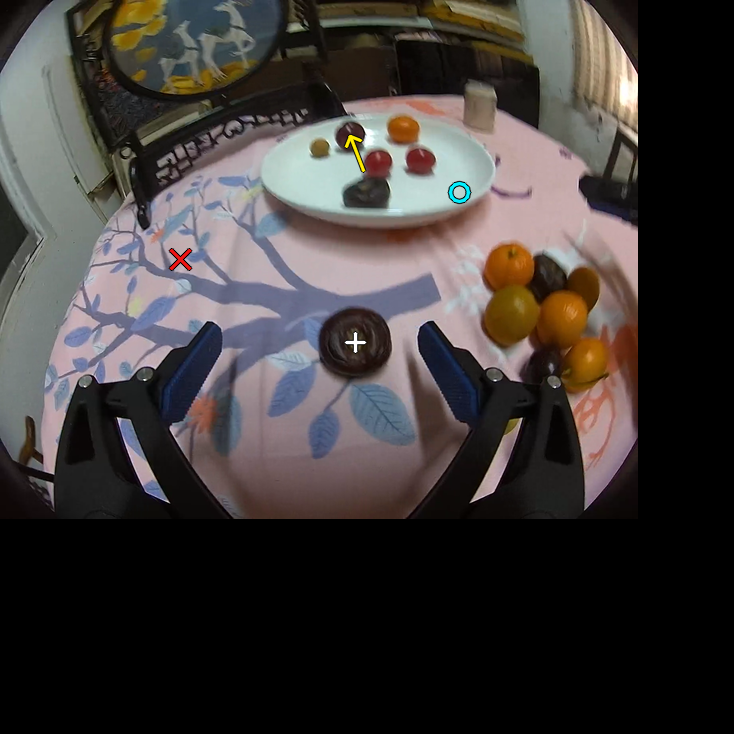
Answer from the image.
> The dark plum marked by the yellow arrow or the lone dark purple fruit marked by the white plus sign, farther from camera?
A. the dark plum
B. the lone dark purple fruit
A
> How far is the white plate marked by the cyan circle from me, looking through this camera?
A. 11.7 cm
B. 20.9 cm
B
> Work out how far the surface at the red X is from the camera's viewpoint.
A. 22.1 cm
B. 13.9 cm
A
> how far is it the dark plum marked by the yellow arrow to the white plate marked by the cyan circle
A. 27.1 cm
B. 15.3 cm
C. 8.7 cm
B
